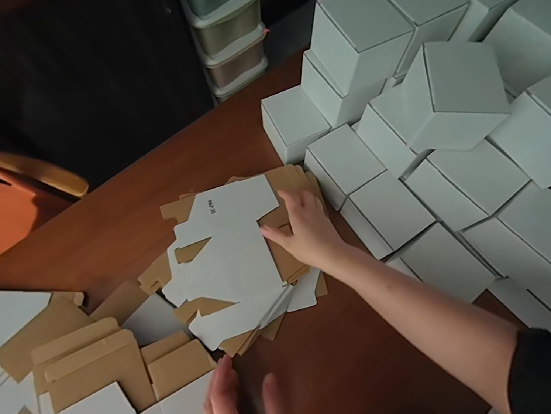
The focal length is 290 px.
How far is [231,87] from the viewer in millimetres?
1414

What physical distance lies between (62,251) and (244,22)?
1.11m

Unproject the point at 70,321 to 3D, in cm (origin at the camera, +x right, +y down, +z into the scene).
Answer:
(-31.6, 17.6, 45.1)

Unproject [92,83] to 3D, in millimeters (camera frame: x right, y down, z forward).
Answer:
(-639, -432, 1022)

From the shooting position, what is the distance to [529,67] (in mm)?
421

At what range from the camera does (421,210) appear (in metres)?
0.48

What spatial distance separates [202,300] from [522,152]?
49.6 cm

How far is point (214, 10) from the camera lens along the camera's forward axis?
1.08 meters

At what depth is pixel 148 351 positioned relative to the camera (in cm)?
42.8

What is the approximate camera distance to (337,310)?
0.69m

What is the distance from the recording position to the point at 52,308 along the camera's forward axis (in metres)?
0.45

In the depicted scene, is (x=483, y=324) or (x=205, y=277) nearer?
(x=483, y=324)

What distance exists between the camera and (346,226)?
55.3 centimetres

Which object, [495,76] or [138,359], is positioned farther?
[138,359]

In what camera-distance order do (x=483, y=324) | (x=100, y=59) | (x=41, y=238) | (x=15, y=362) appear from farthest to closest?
(x=100, y=59), (x=41, y=238), (x=15, y=362), (x=483, y=324)

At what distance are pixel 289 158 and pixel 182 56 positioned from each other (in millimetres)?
813

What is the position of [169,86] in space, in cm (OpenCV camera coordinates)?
(-43.1, -48.9, 118.6)

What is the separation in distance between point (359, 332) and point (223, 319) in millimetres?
375

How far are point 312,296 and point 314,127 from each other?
1.009 ft

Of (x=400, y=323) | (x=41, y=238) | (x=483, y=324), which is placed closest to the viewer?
(x=483, y=324)

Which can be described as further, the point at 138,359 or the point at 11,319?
the point at 11,319

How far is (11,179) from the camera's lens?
2.418 ft

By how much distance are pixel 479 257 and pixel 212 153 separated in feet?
1.69
